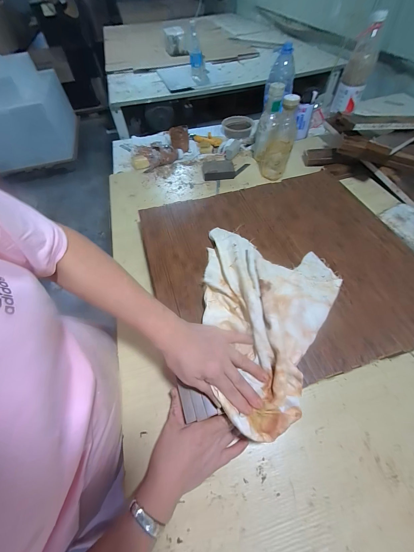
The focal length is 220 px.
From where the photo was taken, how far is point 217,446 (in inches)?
12.58

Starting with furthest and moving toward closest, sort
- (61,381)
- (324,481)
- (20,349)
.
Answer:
(324,481), (61,381), (20,349)

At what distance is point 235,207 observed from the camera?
55.0cm

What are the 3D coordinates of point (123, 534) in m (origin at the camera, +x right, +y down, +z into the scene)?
(-0.094, 0.290, 0.246)

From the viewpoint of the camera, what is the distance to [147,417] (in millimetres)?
366

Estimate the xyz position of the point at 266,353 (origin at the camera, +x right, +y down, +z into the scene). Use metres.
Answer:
(0.090, 0.116, 0.332)

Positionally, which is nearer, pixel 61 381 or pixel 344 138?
pixel 61 381

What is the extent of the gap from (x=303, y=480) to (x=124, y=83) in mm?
1859

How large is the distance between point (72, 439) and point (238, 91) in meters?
1.656

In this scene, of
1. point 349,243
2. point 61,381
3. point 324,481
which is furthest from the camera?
point 349,243

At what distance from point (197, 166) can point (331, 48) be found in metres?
1.344

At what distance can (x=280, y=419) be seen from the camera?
306 millimetres

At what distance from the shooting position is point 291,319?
1.253ft

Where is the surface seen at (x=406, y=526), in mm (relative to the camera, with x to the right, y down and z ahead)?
(264, 330, 296)

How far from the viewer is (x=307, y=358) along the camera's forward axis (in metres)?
0.351

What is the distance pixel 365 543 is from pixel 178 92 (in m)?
1.653

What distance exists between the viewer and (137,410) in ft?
1.219

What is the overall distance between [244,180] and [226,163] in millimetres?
80

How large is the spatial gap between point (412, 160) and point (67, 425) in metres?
0.951

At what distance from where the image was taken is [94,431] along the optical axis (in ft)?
0.930

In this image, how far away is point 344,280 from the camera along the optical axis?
42.8 centimetres

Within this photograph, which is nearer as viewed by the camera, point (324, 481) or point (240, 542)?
point (240, 542)

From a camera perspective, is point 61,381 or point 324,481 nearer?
point 61,381
